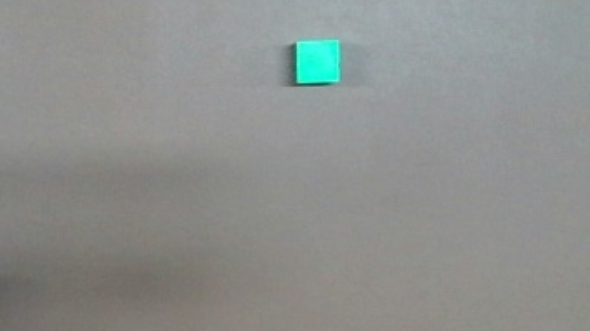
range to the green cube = 554 mm
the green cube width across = 37 mm
